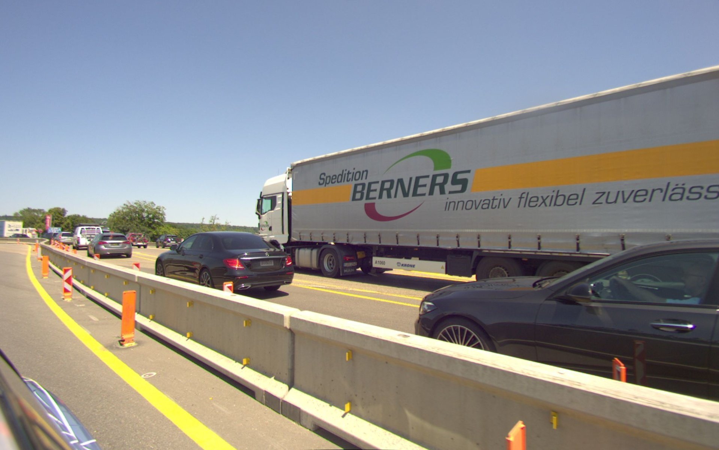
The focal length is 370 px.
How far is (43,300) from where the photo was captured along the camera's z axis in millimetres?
8175

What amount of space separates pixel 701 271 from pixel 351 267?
29.9 ft

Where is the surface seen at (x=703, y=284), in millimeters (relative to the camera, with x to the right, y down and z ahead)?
(2592, 436, 2770)

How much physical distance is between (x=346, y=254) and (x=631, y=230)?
7.26 meters

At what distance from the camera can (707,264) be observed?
2789mm

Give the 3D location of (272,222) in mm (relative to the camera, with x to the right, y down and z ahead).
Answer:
(-3273, -26, 15016)

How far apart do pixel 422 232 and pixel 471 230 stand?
4.42 ft

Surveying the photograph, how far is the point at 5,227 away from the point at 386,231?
82907 millimetres

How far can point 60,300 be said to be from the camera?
322 inches

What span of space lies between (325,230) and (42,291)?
7.69m

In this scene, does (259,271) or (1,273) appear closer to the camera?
(259,271)

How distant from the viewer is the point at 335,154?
39.8ft

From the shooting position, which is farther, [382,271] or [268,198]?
[268,198]

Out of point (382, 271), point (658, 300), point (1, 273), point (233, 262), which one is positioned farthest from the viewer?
point (1, 273)

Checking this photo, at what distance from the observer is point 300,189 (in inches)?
529

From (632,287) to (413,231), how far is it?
266 inches

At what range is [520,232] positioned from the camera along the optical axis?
25.6 ft

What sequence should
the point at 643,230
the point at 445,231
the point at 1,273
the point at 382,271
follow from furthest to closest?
the point at 1,273 → the point at 382,271 → the point at 445,231 → the point at 643,230

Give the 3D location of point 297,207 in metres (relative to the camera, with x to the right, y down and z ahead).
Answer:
(-2.16, -0.60, 14.34)

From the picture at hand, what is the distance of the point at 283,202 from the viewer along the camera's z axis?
14468 millimetres

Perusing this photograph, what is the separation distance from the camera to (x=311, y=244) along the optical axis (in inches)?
593

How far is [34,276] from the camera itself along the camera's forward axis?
12611 millimetres
